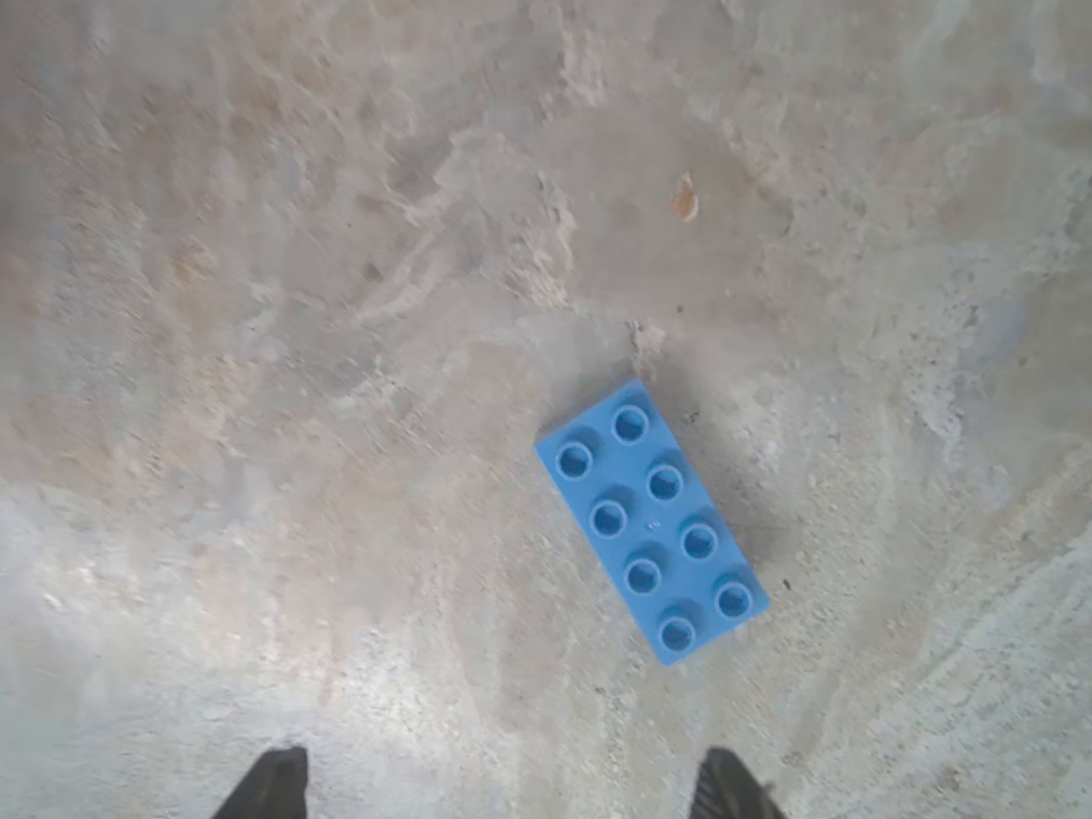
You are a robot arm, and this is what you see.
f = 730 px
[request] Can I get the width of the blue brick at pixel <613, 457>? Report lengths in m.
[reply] 0.032 m
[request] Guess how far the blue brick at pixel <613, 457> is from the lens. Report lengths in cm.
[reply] 18.6 cm
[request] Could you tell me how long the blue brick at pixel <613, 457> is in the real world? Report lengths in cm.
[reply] 6.4 cm
